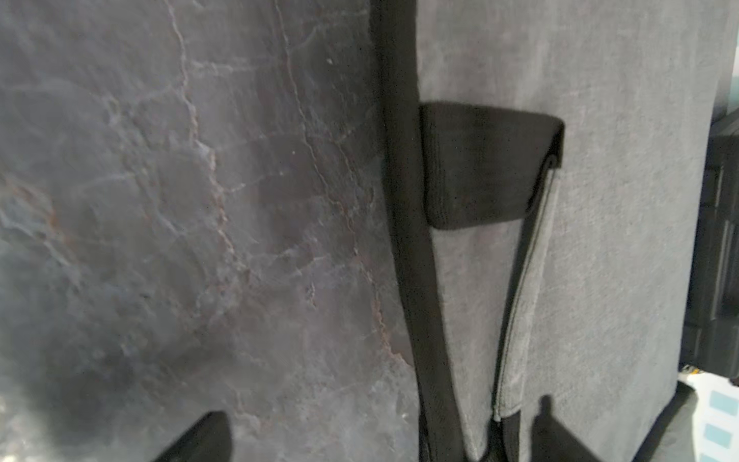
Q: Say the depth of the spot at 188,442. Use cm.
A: 8.1 centimeters
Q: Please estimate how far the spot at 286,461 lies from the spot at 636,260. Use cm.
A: 20.8 centimeters
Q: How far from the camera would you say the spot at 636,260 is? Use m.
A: 0.195 meters
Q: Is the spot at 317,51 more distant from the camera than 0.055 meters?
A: Yes
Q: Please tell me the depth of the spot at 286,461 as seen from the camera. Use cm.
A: 12.7 centimeters
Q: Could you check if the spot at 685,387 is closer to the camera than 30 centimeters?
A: No
